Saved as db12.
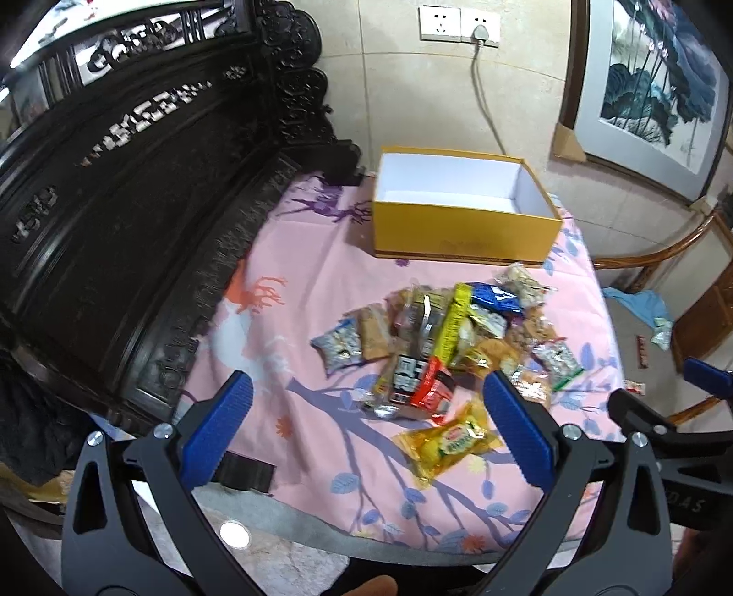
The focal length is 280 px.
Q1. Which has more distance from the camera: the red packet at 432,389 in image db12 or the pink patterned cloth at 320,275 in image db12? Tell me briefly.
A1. Farther: the pink patterned cloth

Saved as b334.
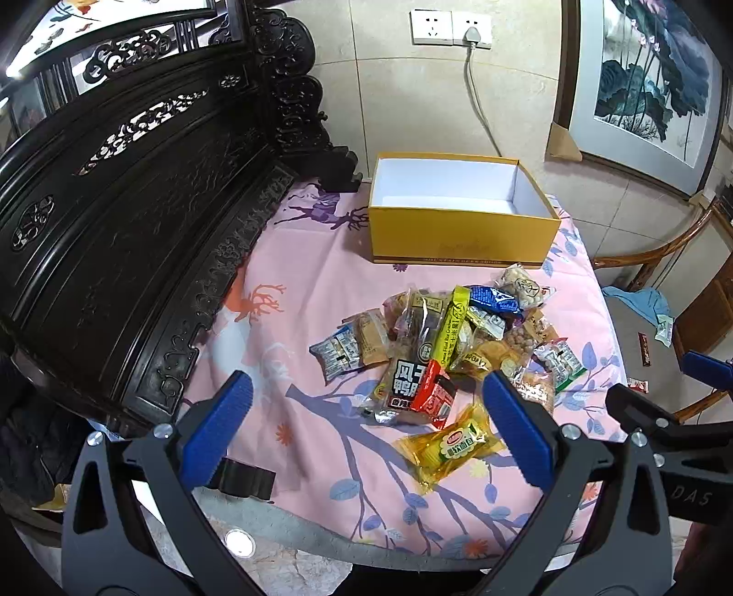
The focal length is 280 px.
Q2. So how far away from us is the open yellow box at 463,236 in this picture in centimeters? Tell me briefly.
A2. About 43.1 cm.

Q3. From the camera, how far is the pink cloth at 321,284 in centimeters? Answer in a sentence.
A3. I'd estimate 48.6 cm.

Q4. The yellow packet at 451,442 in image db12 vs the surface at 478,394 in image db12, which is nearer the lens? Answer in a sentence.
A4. The nearer one is the yellow packet at 451,442 in image db12.

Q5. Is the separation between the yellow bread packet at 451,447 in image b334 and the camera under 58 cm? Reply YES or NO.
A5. YES.

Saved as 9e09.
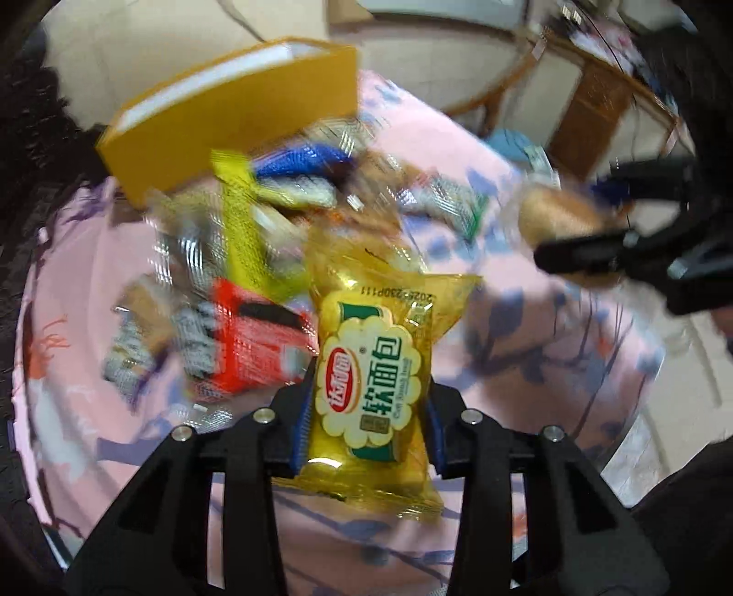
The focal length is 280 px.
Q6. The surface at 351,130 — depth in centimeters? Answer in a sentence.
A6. Its depth is about 25.0 cm.

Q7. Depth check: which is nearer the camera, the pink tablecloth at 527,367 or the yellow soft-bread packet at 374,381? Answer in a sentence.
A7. The yellow soft-bread packet is closer.

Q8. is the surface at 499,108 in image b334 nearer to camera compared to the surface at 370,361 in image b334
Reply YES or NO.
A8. NO.

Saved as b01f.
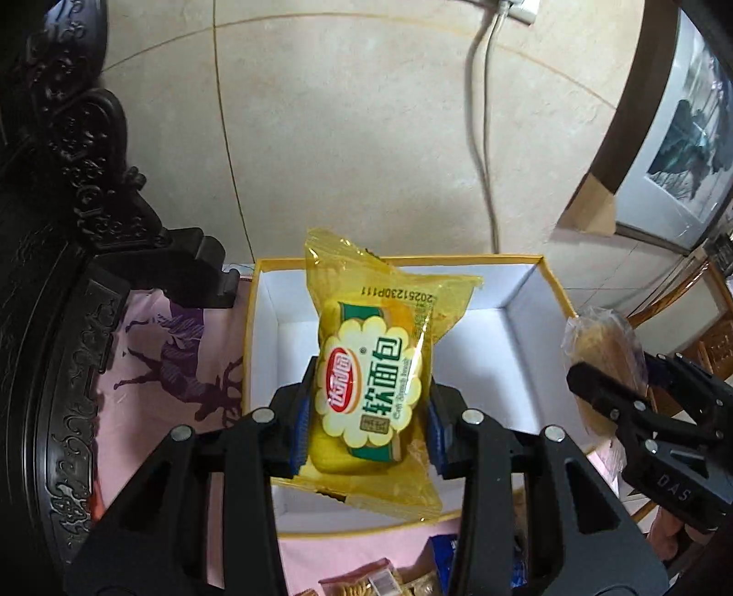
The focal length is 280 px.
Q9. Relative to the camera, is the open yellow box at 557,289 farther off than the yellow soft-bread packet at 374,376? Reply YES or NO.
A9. YES.

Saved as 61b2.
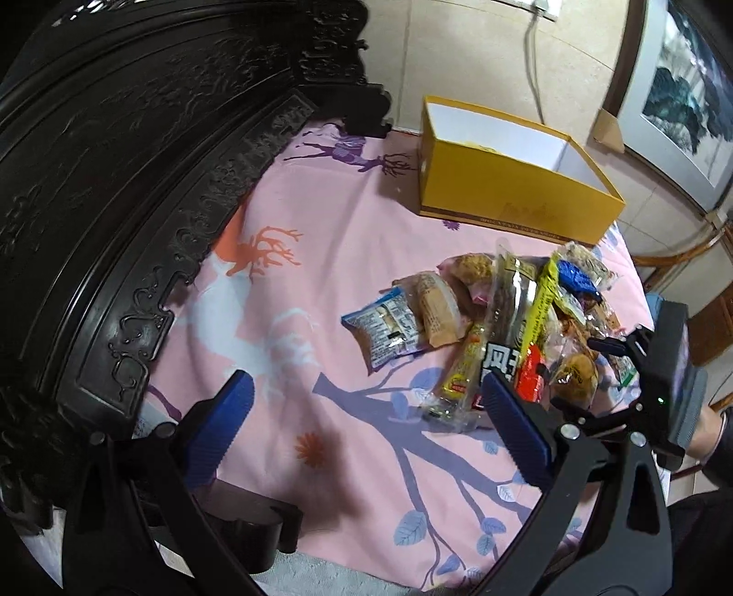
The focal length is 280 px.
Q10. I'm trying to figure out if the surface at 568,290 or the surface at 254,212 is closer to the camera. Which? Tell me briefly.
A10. The surface at 568,290, it seems.

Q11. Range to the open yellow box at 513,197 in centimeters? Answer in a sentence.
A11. I'd say 32.7 cm.

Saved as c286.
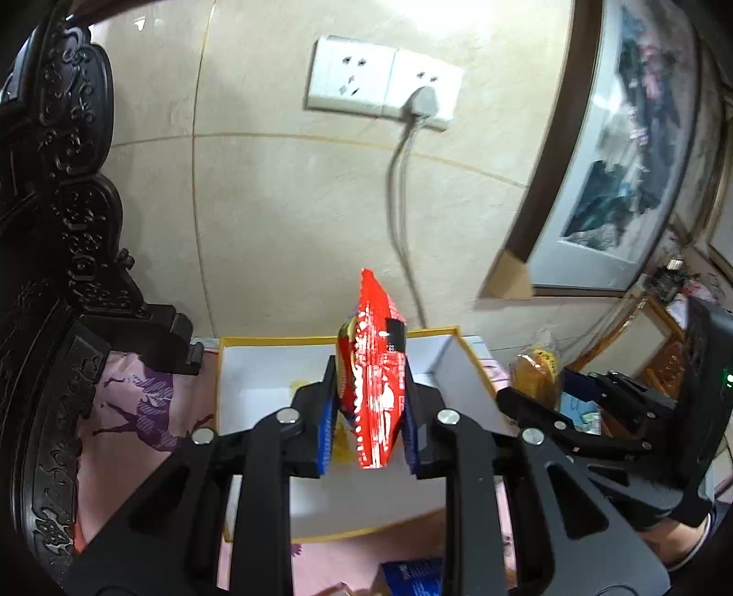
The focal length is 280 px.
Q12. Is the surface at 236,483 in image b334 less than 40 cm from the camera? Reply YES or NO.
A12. YES.

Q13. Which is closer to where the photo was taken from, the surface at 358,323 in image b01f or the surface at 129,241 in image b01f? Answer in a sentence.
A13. That's the surface at 358,323 in image b01f.

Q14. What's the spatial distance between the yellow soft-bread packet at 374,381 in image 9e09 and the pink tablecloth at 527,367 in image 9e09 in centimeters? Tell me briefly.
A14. approx 16.0 cm

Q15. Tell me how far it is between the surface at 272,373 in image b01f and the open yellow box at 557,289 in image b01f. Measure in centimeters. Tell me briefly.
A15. Close to 32.3 cm.

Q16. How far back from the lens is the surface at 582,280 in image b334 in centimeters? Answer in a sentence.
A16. The depth is 43.2 cm.

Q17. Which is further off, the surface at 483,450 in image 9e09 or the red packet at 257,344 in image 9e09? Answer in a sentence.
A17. The red packet at 257,344 in image 9e09 is deeper.

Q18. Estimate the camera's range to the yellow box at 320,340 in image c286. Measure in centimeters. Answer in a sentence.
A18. It's roughly 33.4 cm from the lens.

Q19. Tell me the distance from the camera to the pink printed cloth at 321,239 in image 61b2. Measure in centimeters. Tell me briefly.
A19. Looks like 35.1 cm.

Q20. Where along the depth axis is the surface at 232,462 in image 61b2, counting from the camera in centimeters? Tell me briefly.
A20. Around 19.7 cm.

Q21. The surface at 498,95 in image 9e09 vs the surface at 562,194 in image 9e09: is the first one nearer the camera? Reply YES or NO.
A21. NO.

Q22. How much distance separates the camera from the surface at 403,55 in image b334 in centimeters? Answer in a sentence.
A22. It's about 45.0 cm away.

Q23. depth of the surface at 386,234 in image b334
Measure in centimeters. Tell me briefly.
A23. Close to 45.3 cm.

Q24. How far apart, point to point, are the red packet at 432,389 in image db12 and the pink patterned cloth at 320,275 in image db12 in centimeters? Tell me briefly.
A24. Somewhere around 28.4 cm.

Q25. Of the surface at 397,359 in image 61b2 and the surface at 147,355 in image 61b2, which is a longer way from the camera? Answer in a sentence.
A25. The surface at 397,359 in image 61b2 is the farther one.

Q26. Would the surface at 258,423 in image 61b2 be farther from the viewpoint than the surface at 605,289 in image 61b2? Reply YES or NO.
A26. NO.

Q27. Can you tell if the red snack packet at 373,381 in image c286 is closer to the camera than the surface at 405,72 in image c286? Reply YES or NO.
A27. YES.

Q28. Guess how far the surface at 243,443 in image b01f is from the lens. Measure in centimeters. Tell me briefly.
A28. 6.2 cm or so.

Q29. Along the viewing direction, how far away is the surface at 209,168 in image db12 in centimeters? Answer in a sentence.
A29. The surface at 209,168 in image db12 sits about 39.0 cm away.

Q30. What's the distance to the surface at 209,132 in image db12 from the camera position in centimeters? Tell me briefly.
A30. Approximately 36.7 cm.

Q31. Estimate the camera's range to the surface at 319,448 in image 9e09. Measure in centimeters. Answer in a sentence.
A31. Its depth is about 8.0 cm.

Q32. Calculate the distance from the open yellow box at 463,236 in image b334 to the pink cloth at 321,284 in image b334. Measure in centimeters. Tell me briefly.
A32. 25.3 cm

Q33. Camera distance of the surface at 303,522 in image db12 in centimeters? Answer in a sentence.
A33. It's about 24.8 cm away.

